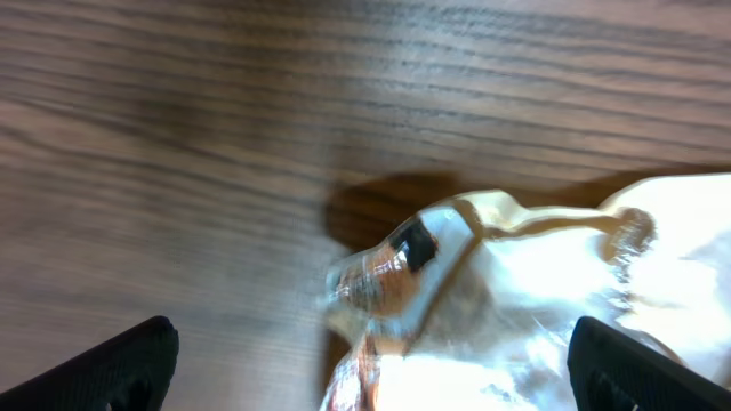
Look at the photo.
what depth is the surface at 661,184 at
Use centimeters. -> 14.4 cm.
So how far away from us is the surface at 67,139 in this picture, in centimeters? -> 12.6 cm.
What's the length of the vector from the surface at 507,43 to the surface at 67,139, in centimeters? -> 15.3 cm.
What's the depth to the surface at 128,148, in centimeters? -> 12.8 cm.
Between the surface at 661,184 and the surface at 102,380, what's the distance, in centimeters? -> 18.6 cm.
